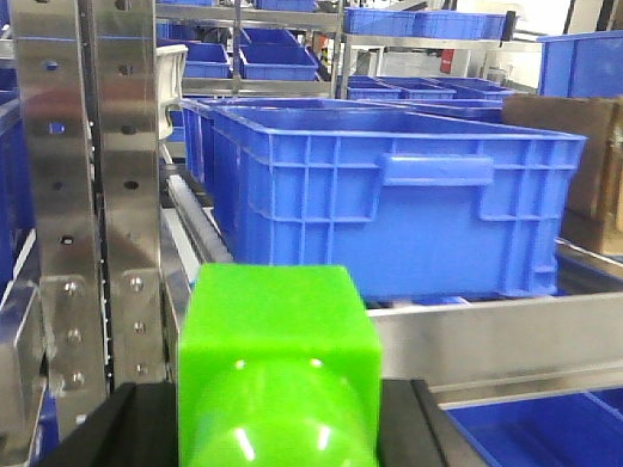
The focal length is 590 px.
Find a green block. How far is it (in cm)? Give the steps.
Pixel: (280, 349)
Edge pixels: (177, 414), (379, 414)
Size in pixels = 379 - 177 = 202 px
True size ~ 3.0 cm
Depth = focal length * true size / size in pixels = 590 * 3.0 / 202 = 8.8 cm
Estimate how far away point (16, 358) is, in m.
0.43
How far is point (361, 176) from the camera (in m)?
0.52
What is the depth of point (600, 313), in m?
0.60
